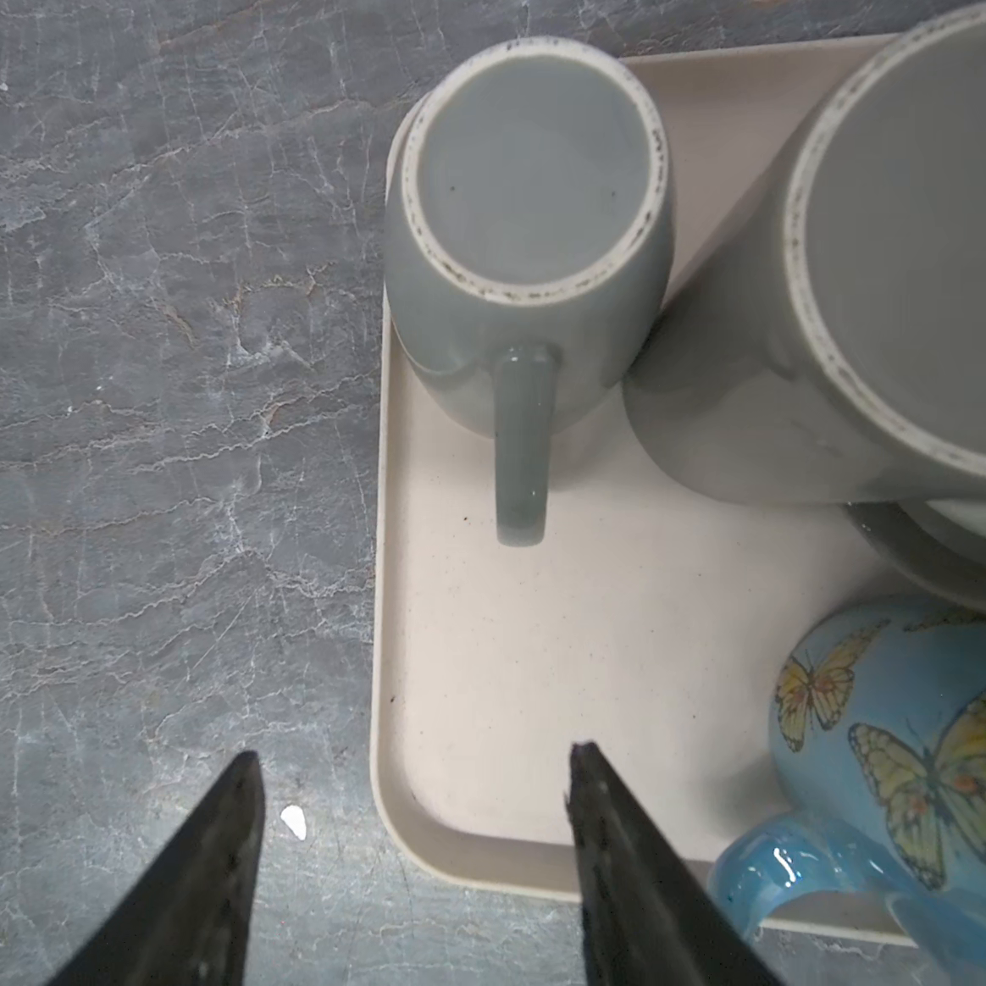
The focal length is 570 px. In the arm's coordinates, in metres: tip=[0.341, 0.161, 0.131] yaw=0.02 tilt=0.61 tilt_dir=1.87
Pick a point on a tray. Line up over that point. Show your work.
Tray: at (550, 673)
Where the gripper would land: (470, 643)
Gap right in the image ≈ 0.028 m
Gap up in the image ≈ -0.009 m
Image right, in the arm's axes = (cos(yaw), sin(yaw)) = (cos(0.02), sin(0.02)) = (1.000, 0.020)
Image up, in the arm's axes = (-sin(yaw), cos(yaw)) = (-0.020, 1.000)
Move = gap right × image right + gap up × image up = 0.028 × (1.000, 0.020) + (-0.009) × (-0.020, 1.000) = (0.028, -0.008) m
Target = tip + move = (0.341, 0.161) + (0.028, -0.008) = (0.369, 0.153) m
Distance to move = √(0.028² + (-0.008)²) = 0.029 m
Lined up already (within 0.02 m)? 0.029 ≥ 0.02, so no
